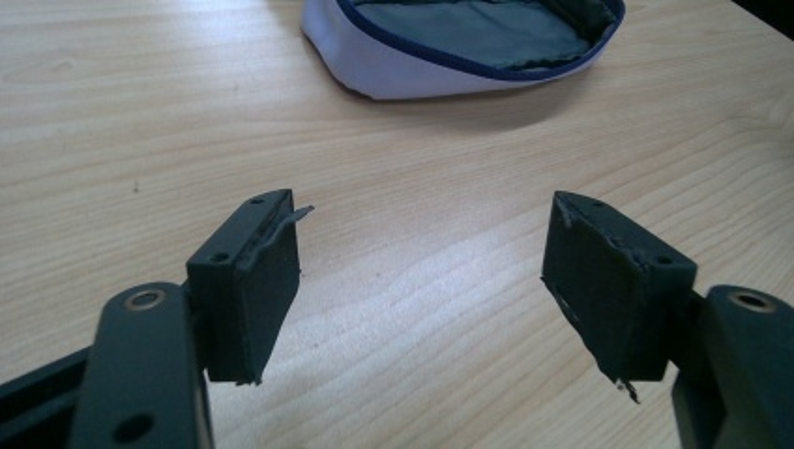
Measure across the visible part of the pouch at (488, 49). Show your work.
Actual size ~ 18.0 cm
Opposite edges: (317, 49), (602, 49)
Apparent size = 602 - 317 = 285 px
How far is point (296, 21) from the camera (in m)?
0.266
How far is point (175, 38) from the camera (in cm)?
23.2
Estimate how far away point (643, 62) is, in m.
0.332
